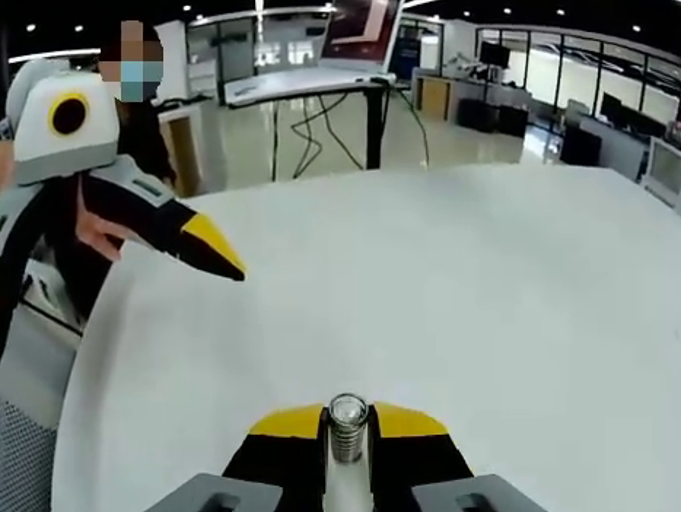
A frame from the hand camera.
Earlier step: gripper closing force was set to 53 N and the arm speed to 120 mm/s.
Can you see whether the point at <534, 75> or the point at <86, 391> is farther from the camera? point at <534, 75>
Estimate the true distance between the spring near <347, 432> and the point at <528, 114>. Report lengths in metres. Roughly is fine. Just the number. 5.2
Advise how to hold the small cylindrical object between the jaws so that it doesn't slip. Grip firmly around its sides
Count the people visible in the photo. There is one person visible.
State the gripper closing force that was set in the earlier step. The gripper closing force was set to 53 N.
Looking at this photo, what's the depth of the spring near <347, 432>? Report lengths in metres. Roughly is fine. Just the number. 0.1
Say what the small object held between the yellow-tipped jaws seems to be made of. Shiny metal
